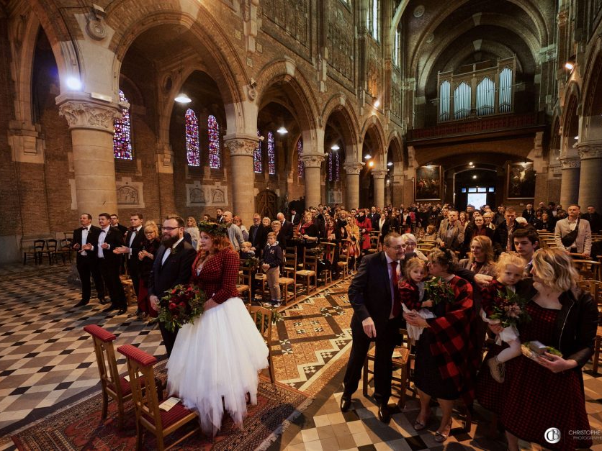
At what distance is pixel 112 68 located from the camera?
20.5 feet

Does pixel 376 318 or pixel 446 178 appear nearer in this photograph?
pixel 376 318

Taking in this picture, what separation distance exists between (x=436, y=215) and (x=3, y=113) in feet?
65.1

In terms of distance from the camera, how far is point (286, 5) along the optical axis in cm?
1079

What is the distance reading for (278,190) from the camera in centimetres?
1877

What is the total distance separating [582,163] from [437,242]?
924 centimetres

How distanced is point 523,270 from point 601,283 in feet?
9.11

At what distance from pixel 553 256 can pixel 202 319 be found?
268cm

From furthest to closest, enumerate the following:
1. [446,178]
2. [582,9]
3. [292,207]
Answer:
1. [446,178]
2. [292,207]
3. [582,9]

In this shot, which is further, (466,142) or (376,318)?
(466,142)

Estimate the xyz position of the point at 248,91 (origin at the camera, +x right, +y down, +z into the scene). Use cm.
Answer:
(-162, -421, 921)

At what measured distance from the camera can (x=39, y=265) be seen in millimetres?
9450

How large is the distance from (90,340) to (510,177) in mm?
24176

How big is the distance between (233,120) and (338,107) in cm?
685

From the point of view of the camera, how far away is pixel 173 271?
3181 mm

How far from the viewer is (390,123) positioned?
20.2 metres

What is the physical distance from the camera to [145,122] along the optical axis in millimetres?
12207

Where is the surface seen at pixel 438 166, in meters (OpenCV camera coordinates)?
(10.87, -4.64, 22.36)

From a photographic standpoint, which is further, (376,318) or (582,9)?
(582,9)

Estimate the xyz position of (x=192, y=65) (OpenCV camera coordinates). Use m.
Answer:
(-4.12, -6.13, 11.33)

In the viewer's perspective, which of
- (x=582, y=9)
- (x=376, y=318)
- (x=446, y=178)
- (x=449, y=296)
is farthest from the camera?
(x=446, y=178)

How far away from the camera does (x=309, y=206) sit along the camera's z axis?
1285 centimetres

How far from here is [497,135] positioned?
62.6ft
